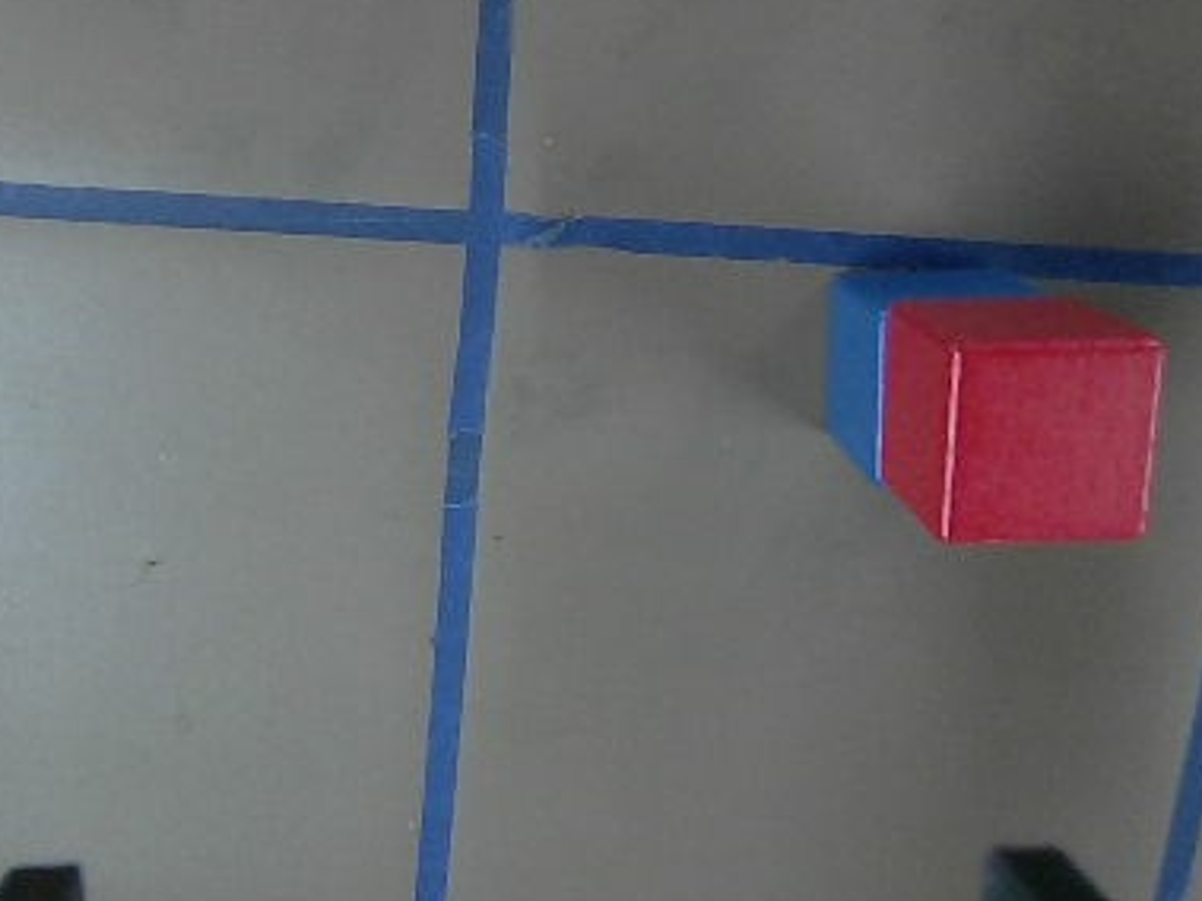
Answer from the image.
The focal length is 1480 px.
How far should the jaws open to grab the red block @ <1019, 429>? No need to be exact.

About 62 mm.

